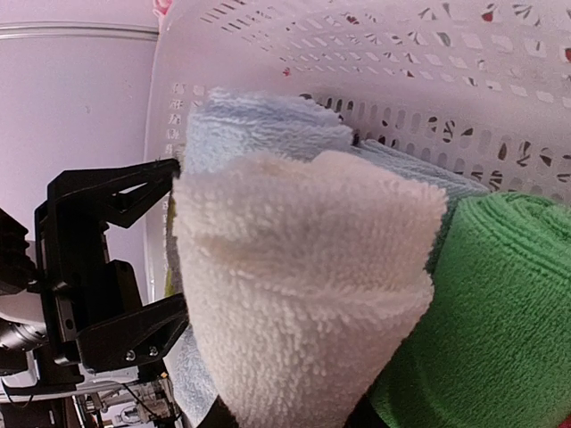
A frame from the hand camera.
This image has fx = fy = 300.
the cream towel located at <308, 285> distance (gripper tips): 0.061 m
